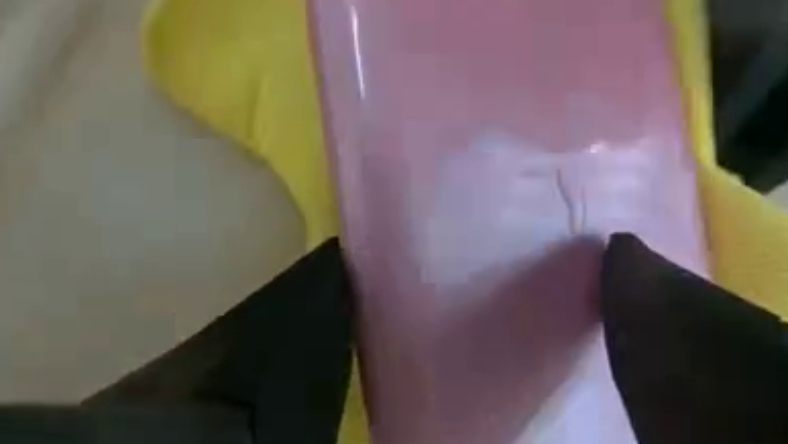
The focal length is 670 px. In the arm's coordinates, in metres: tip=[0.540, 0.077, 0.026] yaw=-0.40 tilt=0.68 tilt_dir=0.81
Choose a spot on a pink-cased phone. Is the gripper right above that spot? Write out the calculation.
Pink-cased phone: pixel (510, 153)
Going straight down, the gripper lands at: (498, 274)
Gap right in the picture ~ -0.002 m
Gap up in the picture ~ 0.017 m
Picture right, in the arm's axes = (cos(yaw), sin(yaw)) = (cos(-0.40), sin(-0.40)) = (0.921, -0.389)
Picture up, in the arm's axes = (-sin(yaw), cos(yaw)) = (0.389, 0.921)
Move = gap right * picture right + gap up * picture up = -0.002 * (0.921, -0.389) + 0.017 * (0.389, 0.921) = (0.005, 0.016) m
Goal = tip + move = (0.540, 0.077) + (0.005, 0.016) = (0.545, 0.093) m
Distance to move = sqrt(0.005**2 + 0.016**2) = 0.017 m
Lined up (within 0.02 m)? 0.017 < 0.02, so yes
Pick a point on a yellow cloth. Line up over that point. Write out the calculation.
Yellow cloth: pixel (229, 68)
Going straight down, the gripper lands at: (498, 274)
Gap right in the picture ~ -0.046 m
Gap up in the picture ~ 0.036 m
Picture right, in the arm's axes = (cos(yaw), sin(yaw)) = (cos(-0.40), sin(-0.40)) = (0.921, -0.389)
Picture up, in the arm's axes = (-sin(yaw), cos(yaw)) = (0.389, 0.921)
Move = gap right * picture right + gap up * picture up = -0.046 * (0.921, -0.389) + 0.036 * (0.389, 0.921) = (-0.028, 0.051) m
Goal = tip + move = (0.540, 0.077) + (-0.028, 0.051) = (0.512, 0.128) m
Distance to move = sqrt((-0.028)**2 + 0.051**2) = 0.058 m
Lined up to begin with (within 0.02 m)? 0.058 >= 0.02, so no
